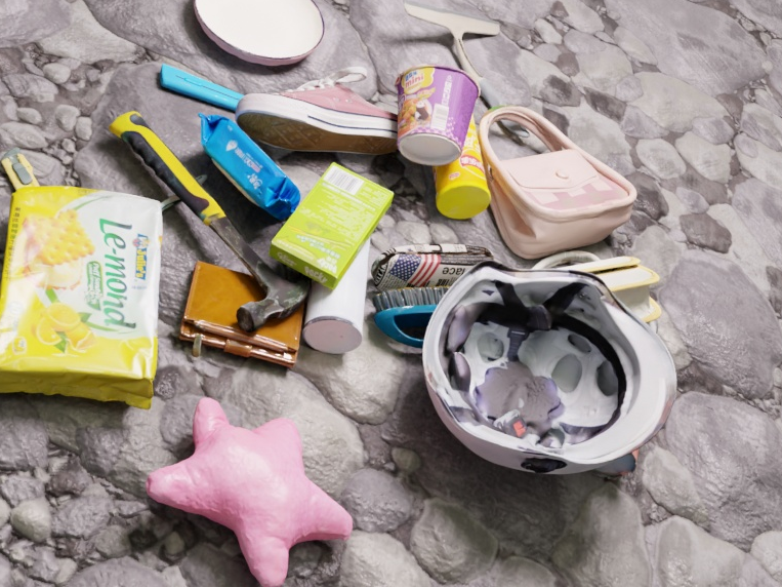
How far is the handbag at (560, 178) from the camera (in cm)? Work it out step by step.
Edges: (490, 190), (637, 190)
Actual size parallel to the image plane: about 20.4 cm
Size in the image = 637 - 490 = 147 px
Focal length: about 940 px
Distance from the camera = focal length * actual size / size in the image = 940 * 20.4 / 147 = 130.4 cm
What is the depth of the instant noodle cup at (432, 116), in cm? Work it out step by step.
Edges: (435, 65), (435, 166)
Actual size parallel to the image plane: about 13.0 cm
Size in the image = 166 - 65 = 101 px
Distance from the camera = focal length * actual size / size in the image = 940 * 13.0 / 101 = 121.0 cm
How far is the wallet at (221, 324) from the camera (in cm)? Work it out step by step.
Edges: (185, 305), (301, 332)
Actual size parallel to the image plane: about 13.0 cm
Size in the image = sqrt((301 - 185)^2 + (332 - 305)^2) = 119 px
Distance from the camera = focal length * actual size / size in the image = 940 * 13.0 / 119 = 102.7 cm
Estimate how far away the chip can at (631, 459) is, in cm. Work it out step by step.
Edges: (659, 326), (606, 476)
Actual size parallel to the image plane: about 19.0 cm
Size in the image = sqrt((659 - 606)^2 + (476 - 326)^2) = 159 px
Distance from the camera = focal length * actual size / size in the image = 940 * 19.0 / 159 = 112.3 cm
